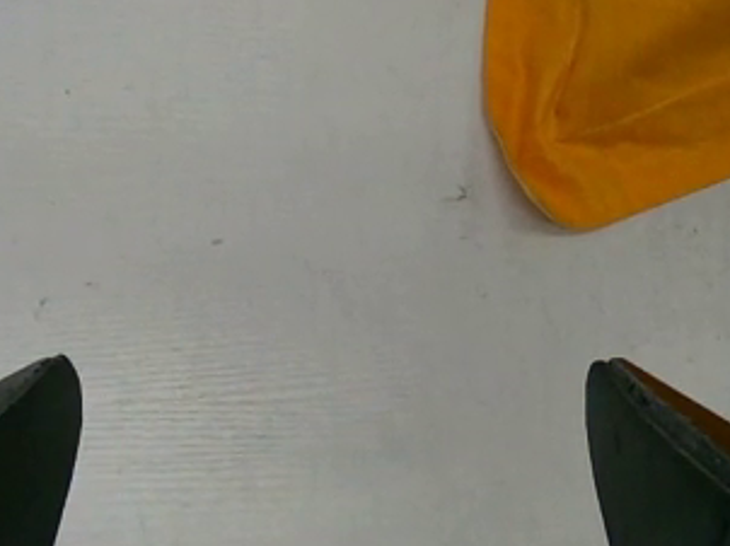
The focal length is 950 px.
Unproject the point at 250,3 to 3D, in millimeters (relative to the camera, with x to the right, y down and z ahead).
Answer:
(-49, -115, 404)

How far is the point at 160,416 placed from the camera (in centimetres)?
35.3

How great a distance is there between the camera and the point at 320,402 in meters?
0.365

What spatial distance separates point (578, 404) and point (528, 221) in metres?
0.079

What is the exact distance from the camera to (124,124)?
38.0 cm

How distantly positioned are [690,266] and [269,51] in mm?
202

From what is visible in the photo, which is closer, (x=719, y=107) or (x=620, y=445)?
(x=620, y=445)

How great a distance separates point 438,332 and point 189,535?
123 millimetres

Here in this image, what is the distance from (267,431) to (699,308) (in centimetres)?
19.1

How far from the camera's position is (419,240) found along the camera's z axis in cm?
38.9

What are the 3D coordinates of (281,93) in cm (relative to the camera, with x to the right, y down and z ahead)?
(-3.5, -7.5, 39.5)

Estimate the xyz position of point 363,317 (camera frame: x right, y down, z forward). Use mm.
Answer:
(-1, 18, 376)

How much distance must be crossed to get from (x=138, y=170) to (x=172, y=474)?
0.119m

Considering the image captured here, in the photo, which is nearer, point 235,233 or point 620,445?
point 620,445

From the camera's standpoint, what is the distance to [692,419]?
113 millimetres

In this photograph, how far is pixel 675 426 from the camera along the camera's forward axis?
11.0cm

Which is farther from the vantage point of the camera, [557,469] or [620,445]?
[557,469]

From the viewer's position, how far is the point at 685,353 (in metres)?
0.398

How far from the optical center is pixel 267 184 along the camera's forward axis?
38.4 centimetres

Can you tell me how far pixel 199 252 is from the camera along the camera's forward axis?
0.371m
